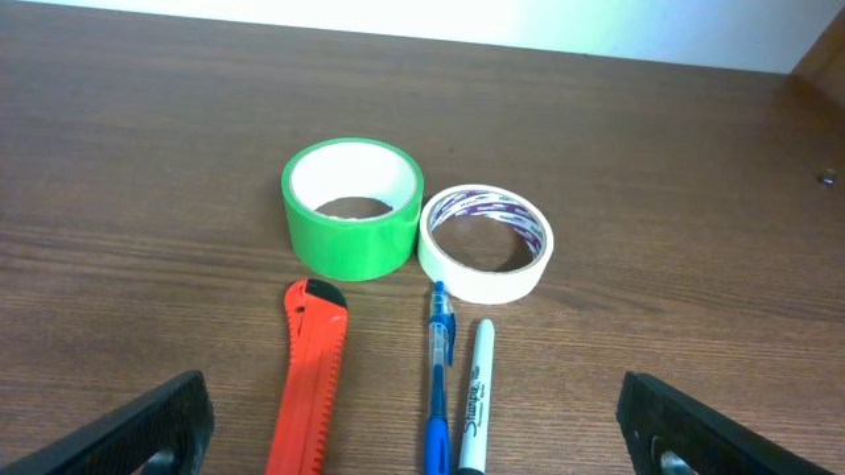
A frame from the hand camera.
Straight-line range from the fingertips to the green tape roll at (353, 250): 16.9 cm.
The horizontal offset in the image from the tool tip to the orange utility knife is 6.1 cm to the left.
The left/right displacement of the blue pen relative to the tool tip is 1.3 cm to the right.
In the gripper's forward direction, the gap from the tips to the blue pen measures 13.9 cm.
